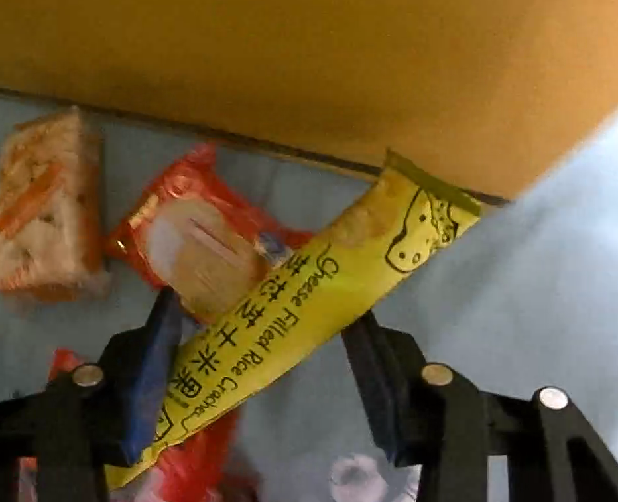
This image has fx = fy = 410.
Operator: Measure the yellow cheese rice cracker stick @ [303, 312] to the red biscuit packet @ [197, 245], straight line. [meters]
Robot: 0.057 metres or so.
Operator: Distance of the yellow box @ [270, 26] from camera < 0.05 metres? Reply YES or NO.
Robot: NO.
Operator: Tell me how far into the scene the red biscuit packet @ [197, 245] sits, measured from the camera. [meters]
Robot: The camera is 0.136 metres from the red biscuit packet @ [197, 245].
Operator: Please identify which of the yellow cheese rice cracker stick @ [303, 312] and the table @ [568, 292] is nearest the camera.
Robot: The yellow cheese rice cracker stick is nearer.
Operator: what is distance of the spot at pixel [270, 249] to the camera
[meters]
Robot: It's 0.139 metres away.
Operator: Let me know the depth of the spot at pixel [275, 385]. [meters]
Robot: 0.147 metres or so.
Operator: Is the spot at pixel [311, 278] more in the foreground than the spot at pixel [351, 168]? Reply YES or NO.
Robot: YES.
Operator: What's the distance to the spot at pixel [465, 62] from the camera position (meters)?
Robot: Maybe 0.079 metres.
